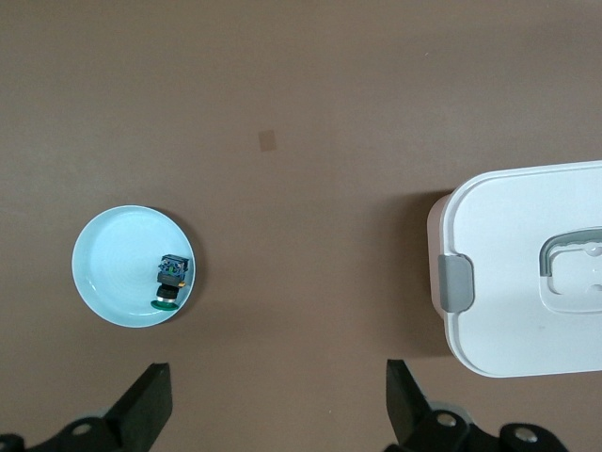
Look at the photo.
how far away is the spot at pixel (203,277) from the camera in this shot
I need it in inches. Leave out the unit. 22.0
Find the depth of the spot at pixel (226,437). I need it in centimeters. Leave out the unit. 58.1
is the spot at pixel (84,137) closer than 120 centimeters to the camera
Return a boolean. true
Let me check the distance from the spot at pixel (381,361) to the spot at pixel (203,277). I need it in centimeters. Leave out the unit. 30.4
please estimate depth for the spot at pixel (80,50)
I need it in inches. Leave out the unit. 20.9
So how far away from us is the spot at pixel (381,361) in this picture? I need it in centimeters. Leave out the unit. 56.6
